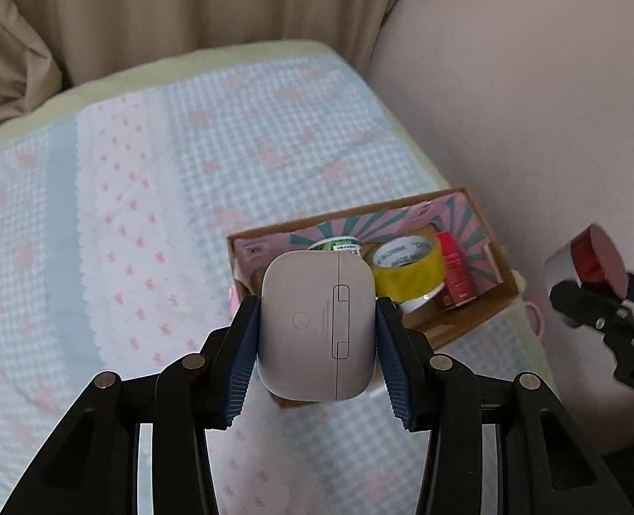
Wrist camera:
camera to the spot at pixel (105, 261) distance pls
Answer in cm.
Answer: about 32.6 centimeters
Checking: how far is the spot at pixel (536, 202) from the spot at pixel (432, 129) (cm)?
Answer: about 30.7 centimeters
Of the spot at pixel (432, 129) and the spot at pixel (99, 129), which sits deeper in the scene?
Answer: the spot at pixel (432, 129)
